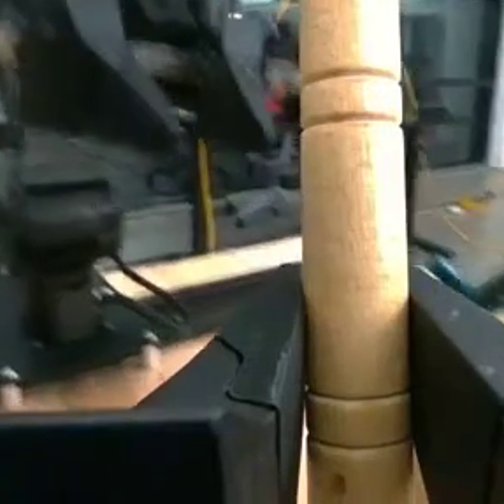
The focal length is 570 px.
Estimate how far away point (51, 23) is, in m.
0.21
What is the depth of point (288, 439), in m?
0.07
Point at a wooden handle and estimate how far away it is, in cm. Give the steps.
Position in the image: (355, 239)
Edge pixels: (302, 232), (406, 230)
Size in the image = √((406 - 302)² + (232 - 230)²) = 104 px
True size ≈ 1.6 cm
Distance from the camera = focal length · true size / size in the image = 570 · 1.6 / 104 = 8.8 cm
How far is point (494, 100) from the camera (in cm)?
548.2
